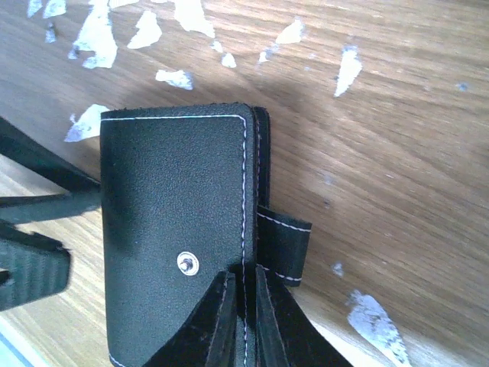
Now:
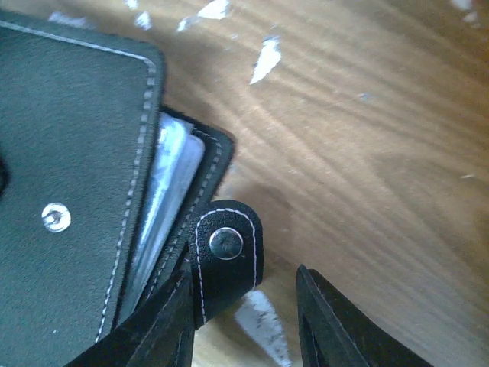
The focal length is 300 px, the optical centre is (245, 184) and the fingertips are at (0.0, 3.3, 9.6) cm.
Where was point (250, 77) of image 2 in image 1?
[334, 91]
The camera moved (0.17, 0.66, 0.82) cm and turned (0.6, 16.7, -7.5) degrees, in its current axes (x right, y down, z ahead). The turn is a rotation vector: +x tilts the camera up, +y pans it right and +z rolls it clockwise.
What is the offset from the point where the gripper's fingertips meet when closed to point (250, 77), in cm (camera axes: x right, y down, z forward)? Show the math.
In image 1: (334, 91)
Lens distortion: small
Without the rotation = (334, 91) rotated by (-0.6, -16.7, 7.5) degrees = (255, 105)
Shift in y = 105 - 77 = 28 px
Pixels from centre = 105 - 184 = -79 px
Depth = (focal length * move down - pixels from centre * move ahead) / shift = (300 * 0.66 - (-79) * 0.82) / 28 = (198 - (-64.78)) / 28 = 262.78 / 28 = 9.4 cm
Right of the camera = (x - centre x) * depth / focal length = (250 - 245) * 9.4 / 300 = 0.2 cm
Down from the camera = (y - centre y) * depth / focal length = (77 - 184) * 9.4 / 300 = -3.4 cm
Offset = (right, down, depth) - fingertips = (0.2, -3.4, 9.4) - (0.0, 3.3, 9.6) = (0.2, -6.7, -0.2) cm
Between the fingers? no
